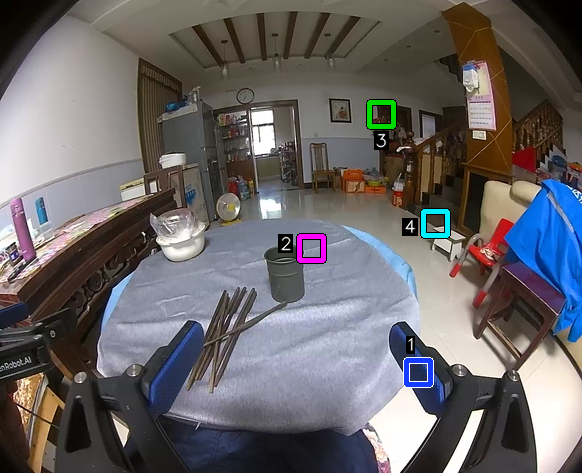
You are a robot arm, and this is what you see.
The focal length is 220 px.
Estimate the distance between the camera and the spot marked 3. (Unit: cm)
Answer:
Approximately 388.5cm
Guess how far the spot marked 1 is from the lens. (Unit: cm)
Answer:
Approximately 7.3cm
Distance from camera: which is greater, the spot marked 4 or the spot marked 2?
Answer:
The spot marked 4
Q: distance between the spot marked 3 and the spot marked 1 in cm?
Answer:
Approximately 527.0cm
